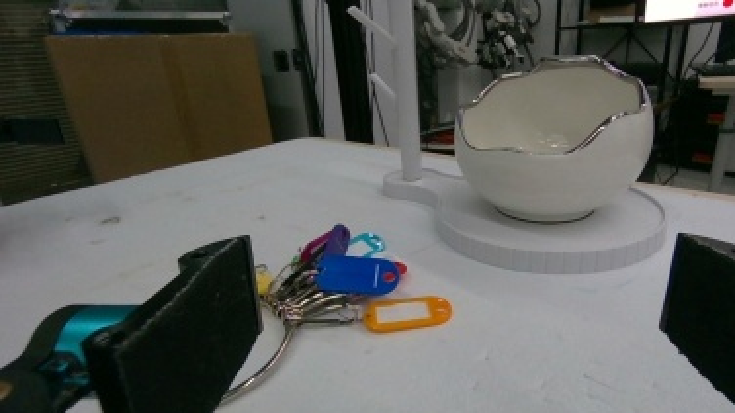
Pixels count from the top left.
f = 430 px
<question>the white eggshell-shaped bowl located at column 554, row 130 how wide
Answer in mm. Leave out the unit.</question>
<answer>123</answer>
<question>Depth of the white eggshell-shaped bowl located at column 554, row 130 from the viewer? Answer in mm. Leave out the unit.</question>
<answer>346</answer>
